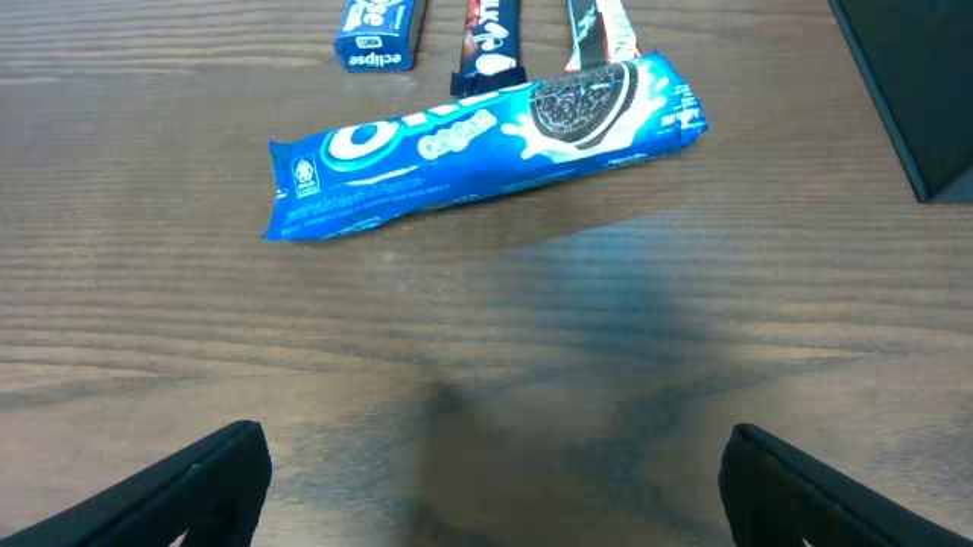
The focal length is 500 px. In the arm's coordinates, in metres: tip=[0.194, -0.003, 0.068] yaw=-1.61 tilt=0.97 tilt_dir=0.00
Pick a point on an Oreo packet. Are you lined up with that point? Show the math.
Oreo packet: at (525, 135)
Going straight down, the gripper lands at: (501, 492)
Gap right in the picture ≈ 0.011 m
Gap up in the picture ≈ 0.125 m
Picture right, in the arm's axes = (cos(yaw), sin(yaw)) = (cos(-1.61), sin(-1.61)) = (-0.039, -0.999)
Picture up, in the arm's axes = (-sin(yaw), cos(yaw)) = (0.999, -0.039)
Move = gap right * picture right + gap up * picture up = 0.011 * (-0.039, -0.999) + 0.125 * (0.999, -0.039) = (0.124, -0.016) m
New position = tip + move = (0.194, -0.003) + (0.124, -0.016) = (0.318, -0.019) m
Distance to move = sqrt(0.124^2 + (-0.016)^2) = 0.125 m
Lined up (within 0.02 m)? 0.125 >= 0.02, so no
